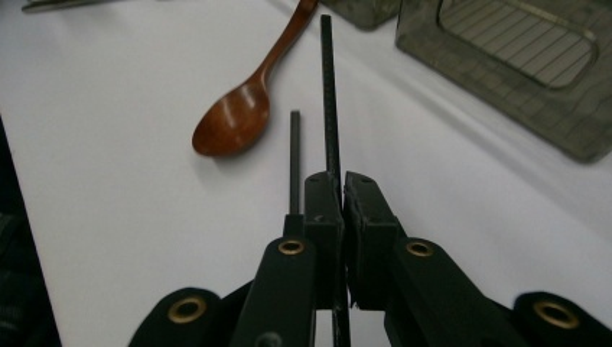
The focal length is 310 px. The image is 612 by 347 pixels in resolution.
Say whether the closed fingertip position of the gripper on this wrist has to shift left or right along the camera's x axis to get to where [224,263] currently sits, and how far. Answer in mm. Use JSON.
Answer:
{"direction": "left", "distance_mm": 50}

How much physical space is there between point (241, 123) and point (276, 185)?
46mm

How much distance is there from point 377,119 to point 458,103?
2.10 inches

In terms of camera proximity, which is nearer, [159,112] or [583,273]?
[583,273]

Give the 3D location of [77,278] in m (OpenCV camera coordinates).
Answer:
(-0.120, 0.055, 0.164)

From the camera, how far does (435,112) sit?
0.199 meters

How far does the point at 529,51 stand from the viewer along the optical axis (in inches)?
8.71

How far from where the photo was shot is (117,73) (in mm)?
254

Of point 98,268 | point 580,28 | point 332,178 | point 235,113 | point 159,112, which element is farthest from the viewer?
point 159,112

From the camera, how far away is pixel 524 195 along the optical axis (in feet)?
0.536

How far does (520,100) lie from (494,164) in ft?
0.137

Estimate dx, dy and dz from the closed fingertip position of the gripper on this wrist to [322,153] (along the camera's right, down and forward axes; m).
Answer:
(0.001, -0.018, 0.078)

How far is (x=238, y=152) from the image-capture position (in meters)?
0.198

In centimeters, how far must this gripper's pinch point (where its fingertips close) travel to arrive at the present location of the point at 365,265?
4.3

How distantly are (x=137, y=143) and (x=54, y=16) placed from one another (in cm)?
21.6

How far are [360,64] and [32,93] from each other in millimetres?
261

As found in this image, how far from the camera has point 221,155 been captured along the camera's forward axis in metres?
0.179

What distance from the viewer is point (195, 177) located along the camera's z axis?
19.1 centimetres

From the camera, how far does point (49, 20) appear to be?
305 mm

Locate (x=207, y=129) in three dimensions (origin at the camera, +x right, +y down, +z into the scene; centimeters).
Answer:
(-6.1, -2.7, 19.3)

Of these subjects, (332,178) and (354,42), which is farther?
(354,42)

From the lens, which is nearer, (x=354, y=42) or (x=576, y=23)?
(x=576, y=23)

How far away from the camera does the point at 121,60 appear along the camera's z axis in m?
0.263

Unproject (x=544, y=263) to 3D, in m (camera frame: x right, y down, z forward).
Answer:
(0.111, 0.042, 0.145)

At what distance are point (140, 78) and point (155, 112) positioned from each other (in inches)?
1.70

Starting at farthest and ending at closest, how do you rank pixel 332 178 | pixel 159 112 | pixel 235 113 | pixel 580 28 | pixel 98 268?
pixel 159 112 → pixel 235 113 → pixel 98 268 → pixel 580 28 → pixel 332 178

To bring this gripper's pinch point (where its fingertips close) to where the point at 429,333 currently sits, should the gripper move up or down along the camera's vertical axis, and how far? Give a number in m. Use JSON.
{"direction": "down", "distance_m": 0.019}
